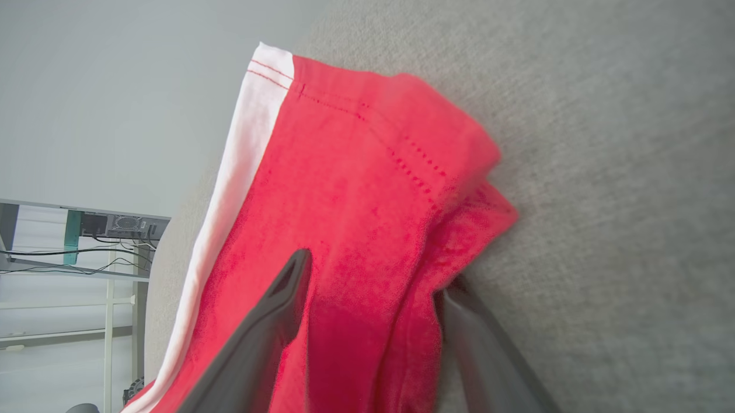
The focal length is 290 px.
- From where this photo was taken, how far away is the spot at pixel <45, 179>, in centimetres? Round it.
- That's 64 cm.
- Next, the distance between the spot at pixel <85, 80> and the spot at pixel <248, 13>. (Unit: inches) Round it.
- Approximately 12 in.
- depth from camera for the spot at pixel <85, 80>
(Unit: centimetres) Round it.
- It's roughly 47 cm from the lens.
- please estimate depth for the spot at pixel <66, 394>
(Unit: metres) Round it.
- It's roughly 1.46 m from the lens.
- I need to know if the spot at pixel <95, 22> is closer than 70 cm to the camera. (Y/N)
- Y
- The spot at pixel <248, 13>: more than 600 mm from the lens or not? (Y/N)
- N
